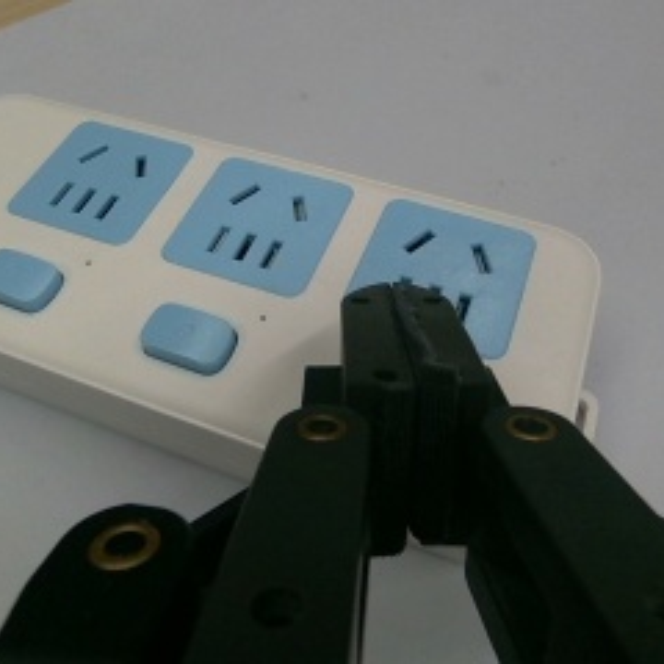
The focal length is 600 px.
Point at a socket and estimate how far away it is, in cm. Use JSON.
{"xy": [449, 253], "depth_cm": 12.8}
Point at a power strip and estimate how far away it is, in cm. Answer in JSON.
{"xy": [117, 261], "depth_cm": 13.1}
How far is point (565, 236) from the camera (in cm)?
13.1
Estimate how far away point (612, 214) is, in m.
0.171
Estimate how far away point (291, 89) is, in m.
0.204
